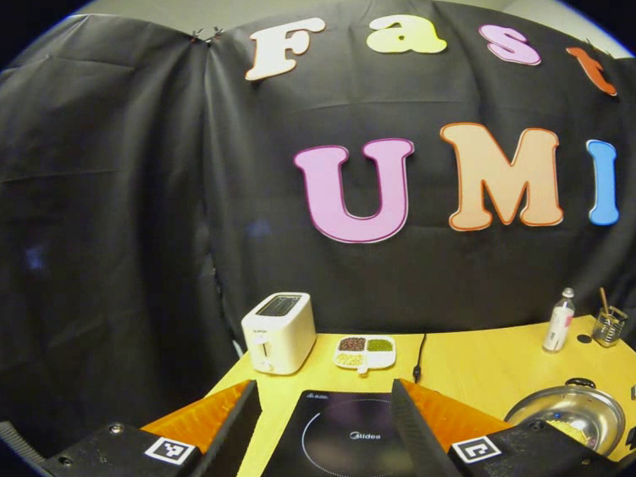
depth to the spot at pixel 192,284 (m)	0.769
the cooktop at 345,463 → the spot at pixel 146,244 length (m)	0.675
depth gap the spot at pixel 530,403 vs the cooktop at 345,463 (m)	0.041
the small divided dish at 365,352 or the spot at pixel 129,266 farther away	small divided dish at 365,352
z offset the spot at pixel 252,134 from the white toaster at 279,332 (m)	0.215
